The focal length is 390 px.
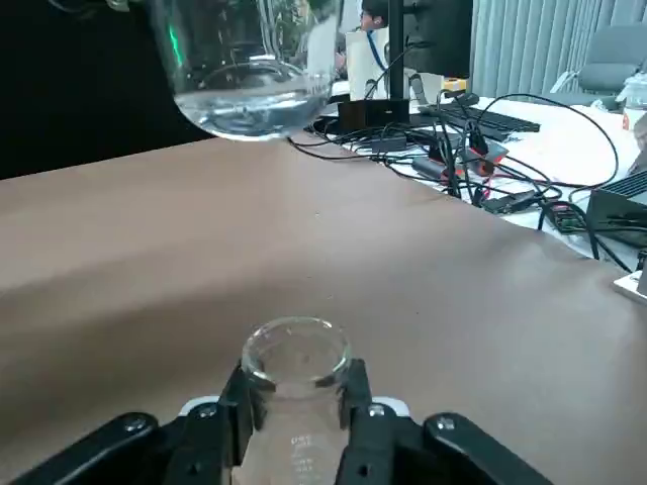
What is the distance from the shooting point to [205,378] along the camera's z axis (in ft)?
1.127

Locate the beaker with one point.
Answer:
(248, 82)

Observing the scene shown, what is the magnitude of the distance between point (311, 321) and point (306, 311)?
0.867 feet

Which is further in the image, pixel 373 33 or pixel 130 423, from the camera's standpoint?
pixel 373 33

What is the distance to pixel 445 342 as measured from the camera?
1.158 ft

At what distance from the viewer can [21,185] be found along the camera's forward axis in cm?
99.6

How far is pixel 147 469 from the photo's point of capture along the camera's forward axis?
0.315ft

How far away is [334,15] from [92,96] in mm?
1109

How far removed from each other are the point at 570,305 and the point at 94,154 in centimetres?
121.3

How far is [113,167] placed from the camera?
3.528 ft

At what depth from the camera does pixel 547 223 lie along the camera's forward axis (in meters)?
0.538

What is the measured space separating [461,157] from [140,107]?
90.4cm

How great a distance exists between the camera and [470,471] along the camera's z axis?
3.51 inches

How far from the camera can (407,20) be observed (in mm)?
1127

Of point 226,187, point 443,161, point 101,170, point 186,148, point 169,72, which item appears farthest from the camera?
point 186,148

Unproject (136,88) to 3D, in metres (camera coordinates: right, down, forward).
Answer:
(-0.530, -0.440, 1.096)

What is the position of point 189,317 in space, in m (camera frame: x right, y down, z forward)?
(-0.147, 0.080, 0.425)

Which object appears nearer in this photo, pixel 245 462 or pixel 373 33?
pixel 245 462
